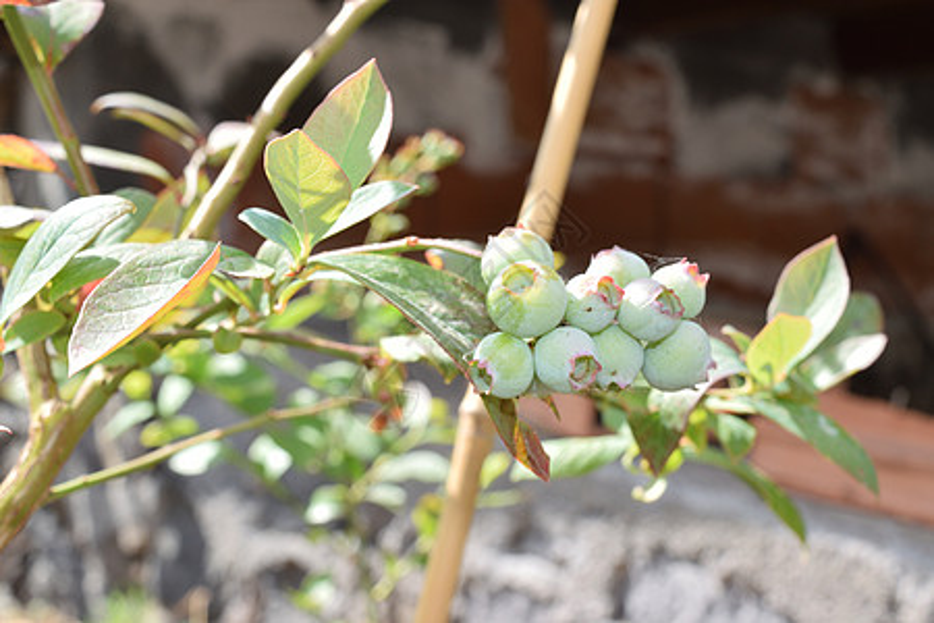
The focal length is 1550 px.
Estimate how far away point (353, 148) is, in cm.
27.1
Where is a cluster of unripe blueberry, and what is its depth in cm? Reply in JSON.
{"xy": [586, 322], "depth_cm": 24.2}
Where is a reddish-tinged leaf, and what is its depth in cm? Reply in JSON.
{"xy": [138, 298], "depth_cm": 24.7}
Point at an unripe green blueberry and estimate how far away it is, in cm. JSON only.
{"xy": [526, 300], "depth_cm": 23.9}
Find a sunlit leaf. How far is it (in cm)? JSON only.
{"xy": [422, 298], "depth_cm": 25.4}
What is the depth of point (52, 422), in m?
0.297
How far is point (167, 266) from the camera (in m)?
0.253
